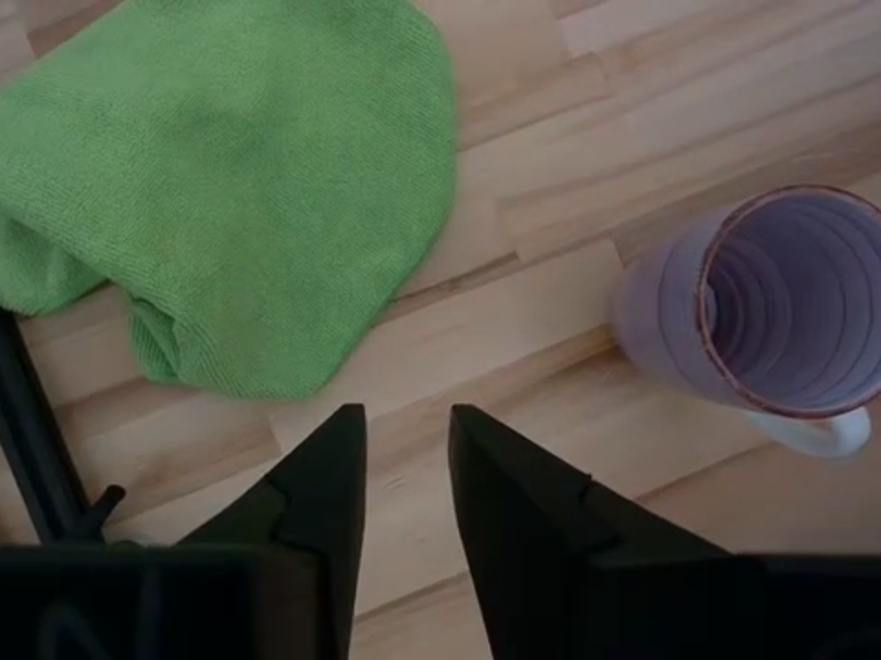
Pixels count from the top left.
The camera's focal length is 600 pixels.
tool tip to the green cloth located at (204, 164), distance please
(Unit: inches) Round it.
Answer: I estimate 8in.
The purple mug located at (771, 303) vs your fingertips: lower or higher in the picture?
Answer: In the picture, the purple mug located at (771, 303) appears higher than the fingertips.
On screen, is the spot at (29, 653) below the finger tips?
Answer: Yes.
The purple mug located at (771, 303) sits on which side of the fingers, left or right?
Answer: My answer: right.
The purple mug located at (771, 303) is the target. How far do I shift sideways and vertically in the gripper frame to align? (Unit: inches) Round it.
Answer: It's 7in right and 1in down.
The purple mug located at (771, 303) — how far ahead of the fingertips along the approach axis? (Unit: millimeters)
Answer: 169mm or so.
